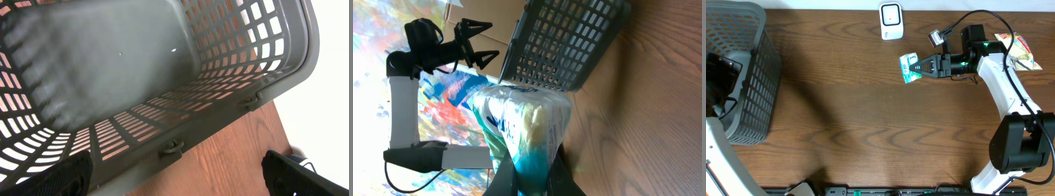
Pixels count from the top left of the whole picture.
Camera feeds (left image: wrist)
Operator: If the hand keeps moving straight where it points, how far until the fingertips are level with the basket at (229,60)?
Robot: Approx. 304 millimetres
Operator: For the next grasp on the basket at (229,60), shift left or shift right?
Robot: Right
